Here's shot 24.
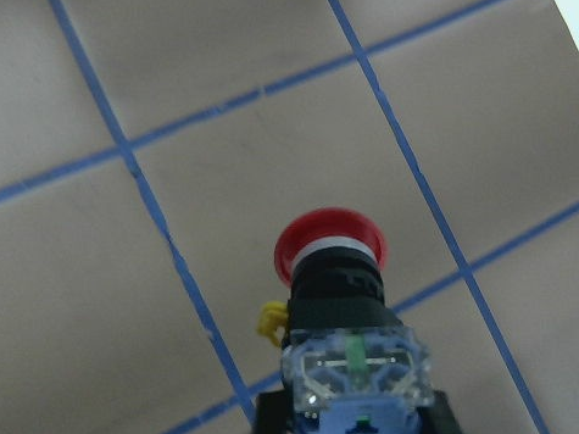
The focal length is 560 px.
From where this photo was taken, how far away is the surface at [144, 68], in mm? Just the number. 502
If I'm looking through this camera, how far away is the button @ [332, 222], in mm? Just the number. 234
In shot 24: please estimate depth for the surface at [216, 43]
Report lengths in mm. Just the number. 518
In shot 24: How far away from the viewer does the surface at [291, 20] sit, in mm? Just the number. 536
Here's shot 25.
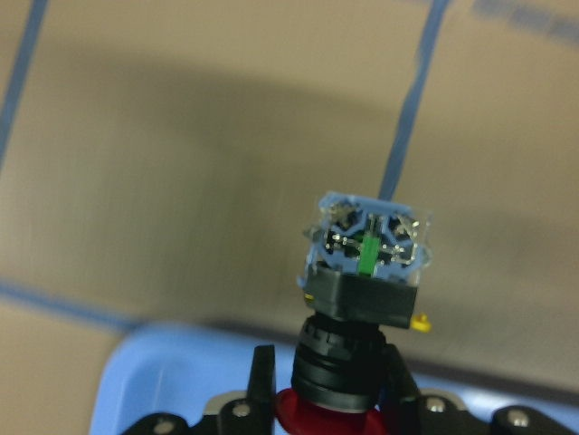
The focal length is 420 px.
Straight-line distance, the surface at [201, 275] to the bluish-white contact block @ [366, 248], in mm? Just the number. 184
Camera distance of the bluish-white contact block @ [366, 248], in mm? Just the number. 129
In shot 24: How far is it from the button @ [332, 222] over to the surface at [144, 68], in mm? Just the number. 333
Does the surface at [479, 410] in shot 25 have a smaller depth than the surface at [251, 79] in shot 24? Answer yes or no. Yes
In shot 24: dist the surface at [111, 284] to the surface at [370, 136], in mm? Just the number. 268
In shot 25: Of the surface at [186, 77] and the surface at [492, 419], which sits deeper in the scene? surface at [186, 77]
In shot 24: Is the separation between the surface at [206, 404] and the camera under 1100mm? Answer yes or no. Yes
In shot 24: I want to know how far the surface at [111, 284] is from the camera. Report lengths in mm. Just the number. 473
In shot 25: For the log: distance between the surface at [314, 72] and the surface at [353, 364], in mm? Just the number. 227
